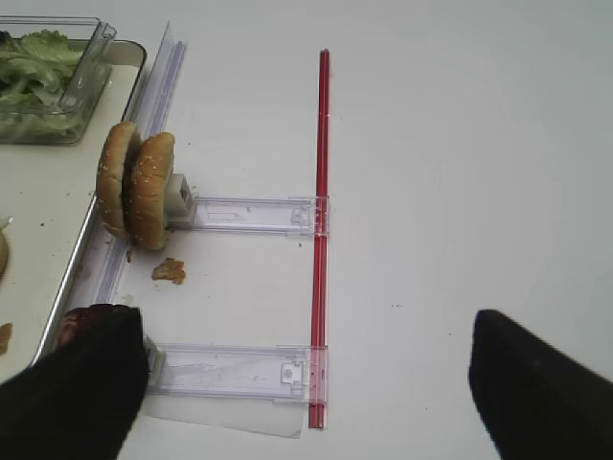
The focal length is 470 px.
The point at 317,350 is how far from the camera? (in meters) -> 0.34
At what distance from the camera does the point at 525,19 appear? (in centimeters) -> 58
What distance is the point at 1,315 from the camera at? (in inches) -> 14
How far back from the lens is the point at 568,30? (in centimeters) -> 57
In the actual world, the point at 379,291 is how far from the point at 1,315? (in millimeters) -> 284
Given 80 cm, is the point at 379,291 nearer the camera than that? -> Yes
